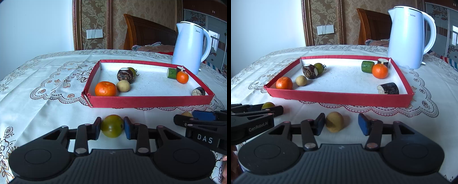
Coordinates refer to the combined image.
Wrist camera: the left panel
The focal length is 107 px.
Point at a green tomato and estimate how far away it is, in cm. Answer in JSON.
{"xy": [112, 126], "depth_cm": 13.3}
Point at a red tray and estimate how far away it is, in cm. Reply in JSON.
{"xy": [152, 101], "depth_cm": 19.0}
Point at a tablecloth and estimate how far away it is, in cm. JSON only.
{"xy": [42, 107], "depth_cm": 19.2}
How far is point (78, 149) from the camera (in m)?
0.060
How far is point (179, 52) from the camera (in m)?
0.379
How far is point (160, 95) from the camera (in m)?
0.239
